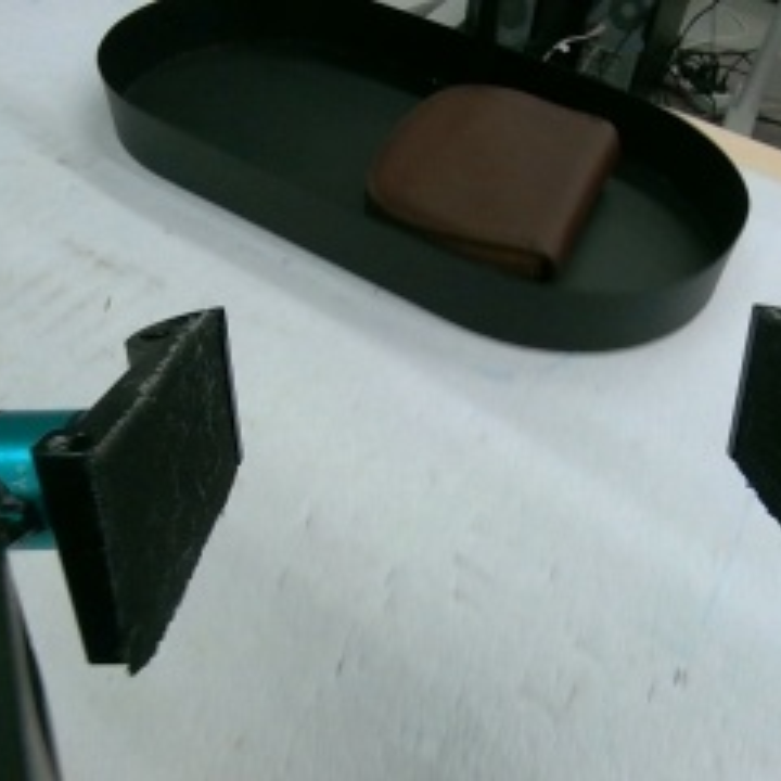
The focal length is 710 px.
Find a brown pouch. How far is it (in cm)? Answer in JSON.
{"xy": [493, 164], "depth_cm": 27.4}
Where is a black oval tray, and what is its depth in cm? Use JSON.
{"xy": [265, 89], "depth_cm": 35.3}
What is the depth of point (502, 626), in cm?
18.2
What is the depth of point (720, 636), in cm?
18.4
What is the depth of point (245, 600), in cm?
18.0
